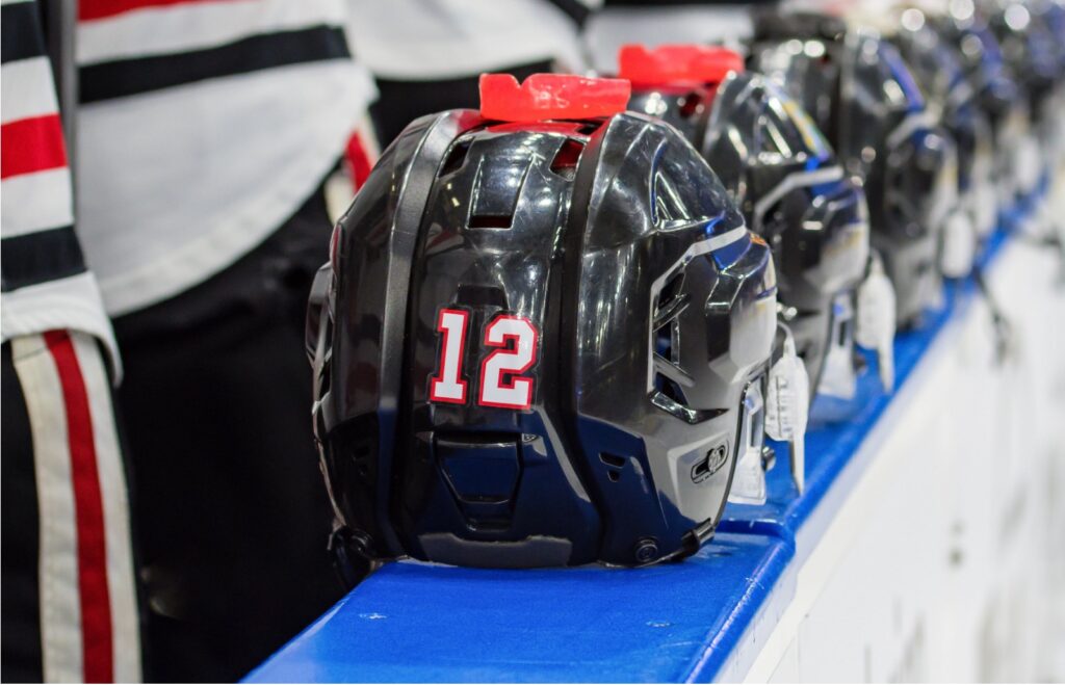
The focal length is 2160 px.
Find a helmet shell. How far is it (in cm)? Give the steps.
Pixel: (871, 138)
Edges: (804, 12), (938, 281)
Span in the image = √((938 − 804)² + (281 − 12)²) = 301 px
Real span ≈ 23.2 cm
Depth = focal length × real span / span in the image = 2160 × 23.2 / 301 = 166.5 cm
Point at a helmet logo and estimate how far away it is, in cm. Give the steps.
Pixel: (492, 366)
Edges: (440, 360), (535, 362)
Span in the image = √((535 − 440)² + (362 − 360)²) = 95 px
Real span ≈ 4.9 cm
Depth = focal length × real span / span in the image = 2160 × 4.9 / 95 = 111.4 cm
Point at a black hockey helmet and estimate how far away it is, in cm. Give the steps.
Pixel: (538, 338)
Edges: (466, 563), (619, 83)
Span in the image = √((619 − 466)² + (563 − 83)²) = 504 px
Real span ≈ 26.6 cm
Depth = focal length × real span / span in the image = 2160 × 26.6 / 504 = 114.0 cm
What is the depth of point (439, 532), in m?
1.150
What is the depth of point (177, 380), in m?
1.553
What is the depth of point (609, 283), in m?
1.112
